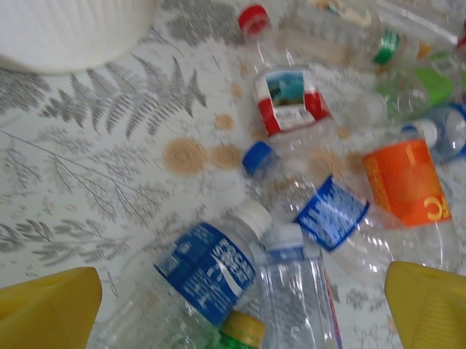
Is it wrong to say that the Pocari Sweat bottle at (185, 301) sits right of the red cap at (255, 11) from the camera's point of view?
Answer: Yes.
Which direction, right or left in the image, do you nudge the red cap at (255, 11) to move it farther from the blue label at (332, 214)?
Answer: Left.
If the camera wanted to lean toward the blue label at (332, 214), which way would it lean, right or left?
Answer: Right.
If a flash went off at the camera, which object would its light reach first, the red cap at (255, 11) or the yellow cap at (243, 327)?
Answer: The yellow cap.
